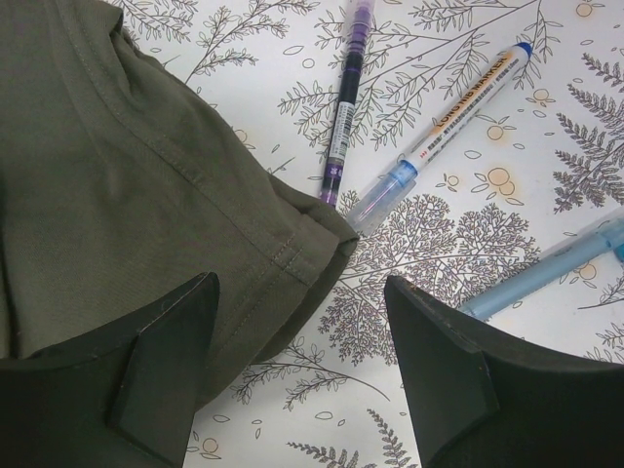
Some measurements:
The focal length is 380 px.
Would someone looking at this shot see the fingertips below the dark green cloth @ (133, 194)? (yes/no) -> Yes
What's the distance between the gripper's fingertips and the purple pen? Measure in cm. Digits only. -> 14.1
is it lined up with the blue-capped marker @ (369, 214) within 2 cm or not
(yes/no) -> No
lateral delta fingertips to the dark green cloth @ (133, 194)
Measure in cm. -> left by 7.6
